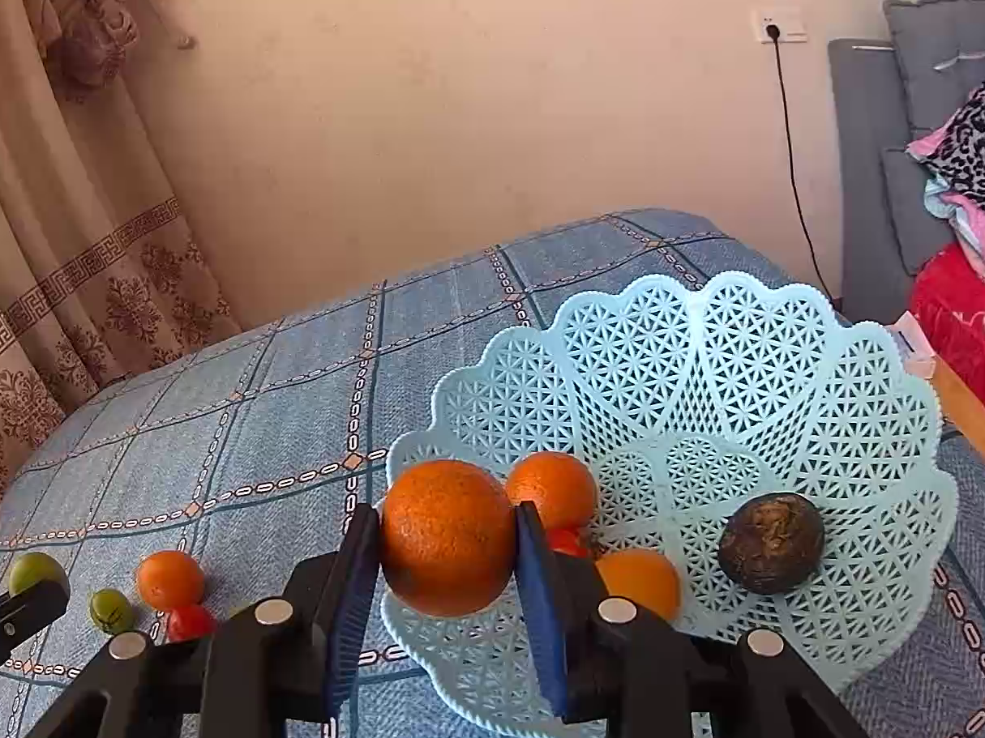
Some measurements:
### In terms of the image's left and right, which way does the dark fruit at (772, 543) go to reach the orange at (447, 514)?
Left.

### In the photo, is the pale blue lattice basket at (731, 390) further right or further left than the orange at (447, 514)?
Right.

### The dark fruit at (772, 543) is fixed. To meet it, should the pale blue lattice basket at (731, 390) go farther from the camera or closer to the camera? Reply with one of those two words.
Closer.

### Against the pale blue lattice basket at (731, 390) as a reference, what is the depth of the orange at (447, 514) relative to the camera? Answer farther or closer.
Closer.

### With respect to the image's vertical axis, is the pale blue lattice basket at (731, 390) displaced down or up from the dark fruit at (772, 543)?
Up.

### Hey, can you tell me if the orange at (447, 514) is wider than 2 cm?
Yes.

